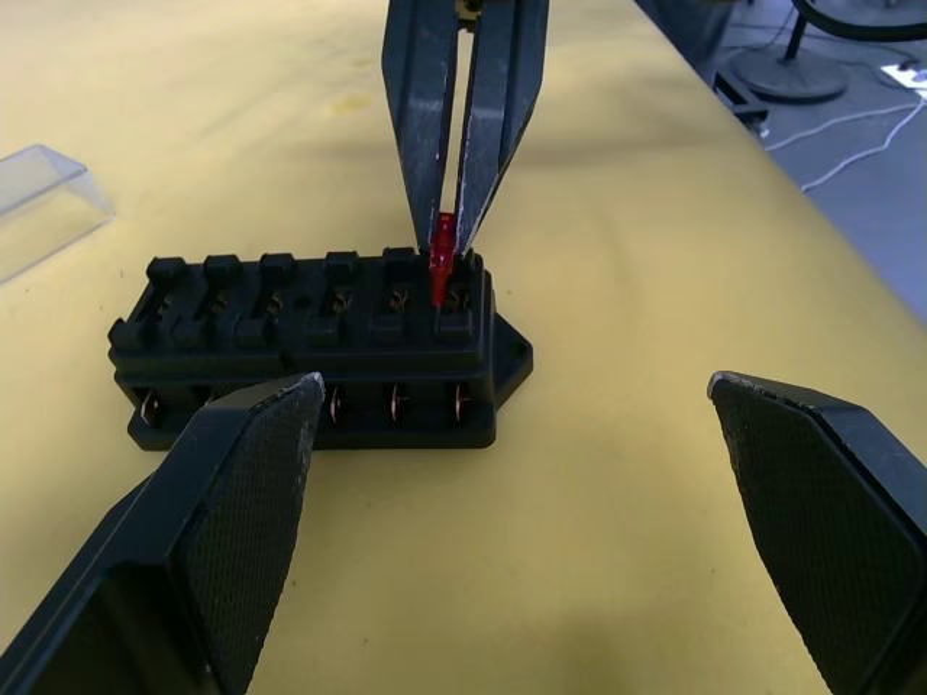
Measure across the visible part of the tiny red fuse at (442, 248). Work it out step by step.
Real span ≈ 2.2 cm
Edge pixels: (436, 305), (446, 213)
Span in pixels = √((446 − 436)² + (305 − 213)²) = 93 px
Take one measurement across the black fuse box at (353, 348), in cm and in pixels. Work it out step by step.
Real span ≈ 10.4 cm
Edge pixels: (110, 352), (530, 346)
Span in pixels = √((530 − 110)² + (352 − 346)²) = 420 px
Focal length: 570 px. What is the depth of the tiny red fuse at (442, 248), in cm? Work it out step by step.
Distance from the camera = focal length × real span / span in pixels = 570 × 2.2 / 93 = 13.5 cm
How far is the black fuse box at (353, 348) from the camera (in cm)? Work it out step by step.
Distance from the camera = focal length × real span / span in pixels = 570 × 10.4 / 420 = 14.1 cm
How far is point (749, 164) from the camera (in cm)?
21.5
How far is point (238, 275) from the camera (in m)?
0.150
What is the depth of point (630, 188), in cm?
20.6
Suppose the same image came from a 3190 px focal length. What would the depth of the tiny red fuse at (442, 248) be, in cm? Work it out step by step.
Distance from the camera = focal length × real span / span in pixels = 3190 × 2.2 / 93 = 75.5 cm
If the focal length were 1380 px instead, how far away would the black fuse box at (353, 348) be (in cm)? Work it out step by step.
Distance from the camera = focal length × real span / span in pixels = 1380 × 10.4 / 420 = 34.2 cm
